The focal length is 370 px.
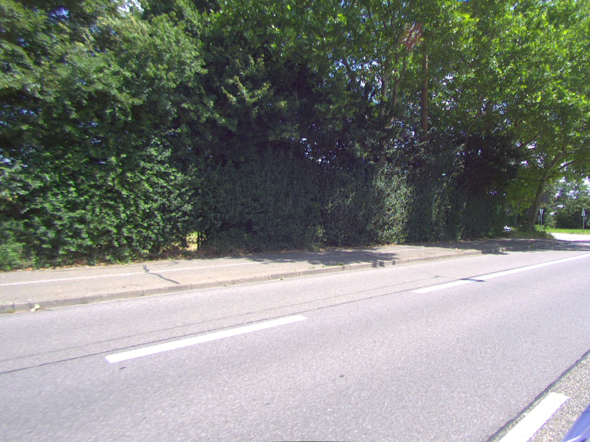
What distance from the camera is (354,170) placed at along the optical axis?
16579 millimetres

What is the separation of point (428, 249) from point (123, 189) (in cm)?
1185

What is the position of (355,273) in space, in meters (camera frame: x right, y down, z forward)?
(1.72, 1.42, 10.32)

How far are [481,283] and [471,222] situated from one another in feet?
51.1

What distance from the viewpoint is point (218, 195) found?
1218 cm

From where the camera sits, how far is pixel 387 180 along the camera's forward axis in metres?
19.8

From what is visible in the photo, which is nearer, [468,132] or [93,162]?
[93,162]

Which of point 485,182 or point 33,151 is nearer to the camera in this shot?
point 33,151

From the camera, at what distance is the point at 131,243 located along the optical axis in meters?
10.7

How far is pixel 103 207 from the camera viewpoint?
10270 millimetres

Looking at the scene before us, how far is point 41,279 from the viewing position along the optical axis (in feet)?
26.3

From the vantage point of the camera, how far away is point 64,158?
32.1 feet

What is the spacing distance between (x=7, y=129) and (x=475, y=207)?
22948 mm

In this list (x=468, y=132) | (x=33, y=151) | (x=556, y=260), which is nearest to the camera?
(x=33, y=151)

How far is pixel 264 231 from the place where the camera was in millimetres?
13451

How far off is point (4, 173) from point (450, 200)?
20.2m

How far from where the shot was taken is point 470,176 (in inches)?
922

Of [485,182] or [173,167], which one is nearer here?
[173,167]

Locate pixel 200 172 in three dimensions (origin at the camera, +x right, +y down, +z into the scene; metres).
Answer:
(-3.03, -1.50, 11.96)

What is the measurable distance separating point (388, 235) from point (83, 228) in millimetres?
12610

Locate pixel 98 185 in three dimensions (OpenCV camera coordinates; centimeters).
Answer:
(-531, -93, 1017)

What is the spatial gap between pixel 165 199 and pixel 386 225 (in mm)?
10352

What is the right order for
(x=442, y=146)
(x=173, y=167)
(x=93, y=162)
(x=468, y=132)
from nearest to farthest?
(x=93, y=162)
(x=173, y=167)
(x=442, y=146)
(x=468, y=132)
